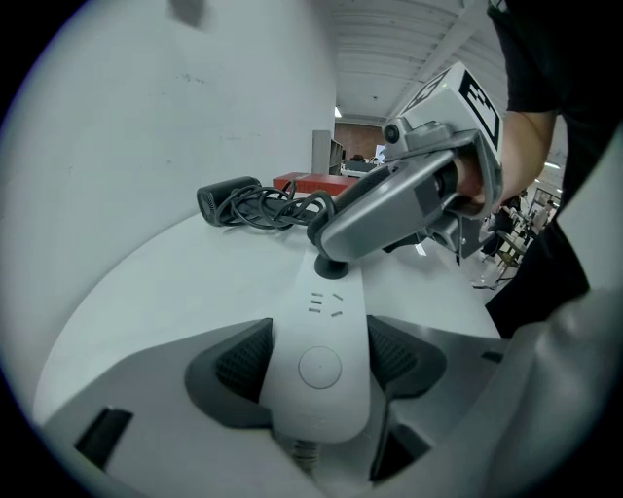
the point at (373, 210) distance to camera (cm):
7.4
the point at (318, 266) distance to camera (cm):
12.0
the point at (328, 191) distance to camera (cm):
40.2
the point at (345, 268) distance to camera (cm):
12.0
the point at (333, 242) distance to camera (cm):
8.8
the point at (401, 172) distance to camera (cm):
7.6
